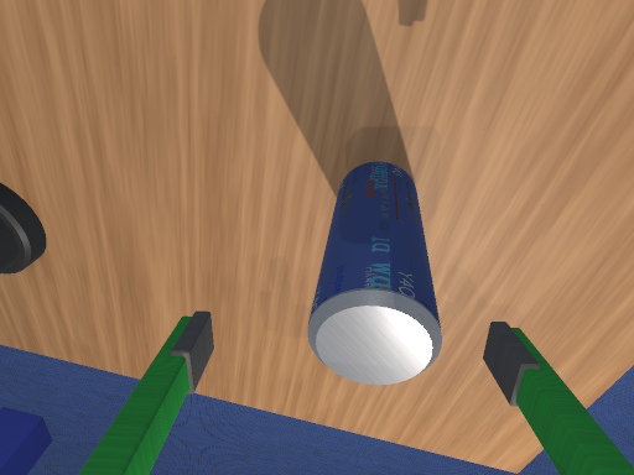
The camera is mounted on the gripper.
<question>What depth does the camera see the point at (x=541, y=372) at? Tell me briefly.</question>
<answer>About 4.3 in from the camera.</answer>
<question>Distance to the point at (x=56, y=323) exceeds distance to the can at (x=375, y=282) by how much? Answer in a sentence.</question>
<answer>My estimate is 9.9 in.</answer>
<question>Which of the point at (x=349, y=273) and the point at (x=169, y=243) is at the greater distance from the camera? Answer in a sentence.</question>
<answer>I'd go with the point at (x=169, y=243).</answer>
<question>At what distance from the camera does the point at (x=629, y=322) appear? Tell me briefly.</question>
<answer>Around 11.1 in.</answer>
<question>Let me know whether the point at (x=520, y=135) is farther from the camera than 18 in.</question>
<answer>no</answer>
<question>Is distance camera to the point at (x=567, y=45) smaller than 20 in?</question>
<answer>yes</answer>
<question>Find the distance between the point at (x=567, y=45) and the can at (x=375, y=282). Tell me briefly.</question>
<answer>Around 6.7 in.</answer>
